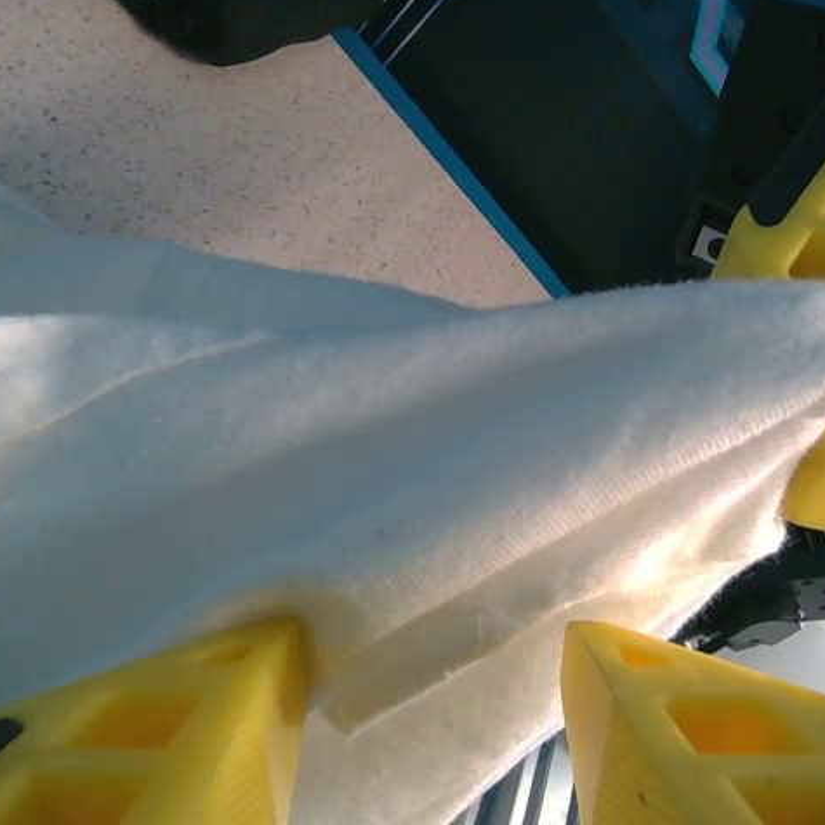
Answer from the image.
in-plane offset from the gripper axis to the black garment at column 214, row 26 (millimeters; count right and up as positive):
[-134, 93]
